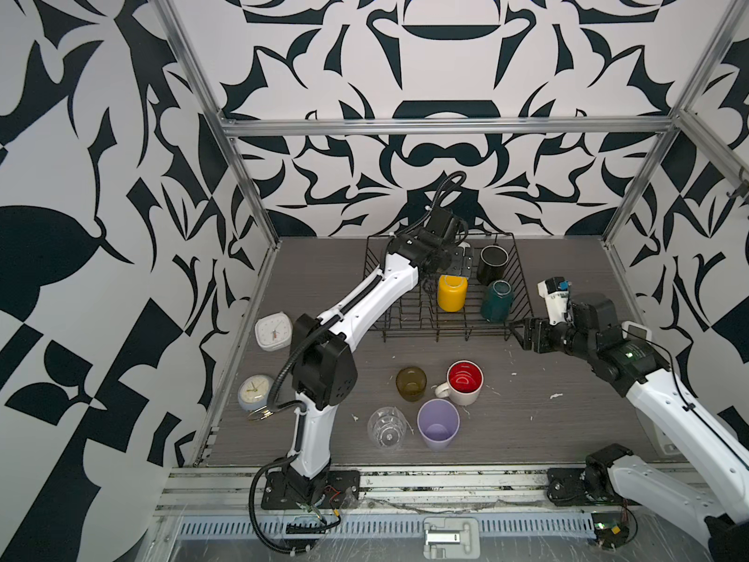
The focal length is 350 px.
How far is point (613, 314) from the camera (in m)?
0.577
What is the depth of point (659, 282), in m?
1.018
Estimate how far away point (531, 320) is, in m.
0.688
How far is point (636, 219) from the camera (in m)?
1.135
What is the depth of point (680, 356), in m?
0.935
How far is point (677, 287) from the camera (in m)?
0.953
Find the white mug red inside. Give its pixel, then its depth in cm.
(465, 381), 89.6 cm
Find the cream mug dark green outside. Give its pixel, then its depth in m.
(499, 293), 0.921 m
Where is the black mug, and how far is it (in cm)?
(494, 259), 101.8 cm
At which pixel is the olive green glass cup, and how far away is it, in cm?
(411, 382), 89.5 cm
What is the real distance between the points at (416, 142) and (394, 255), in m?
0.531
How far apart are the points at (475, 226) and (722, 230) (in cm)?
67.7
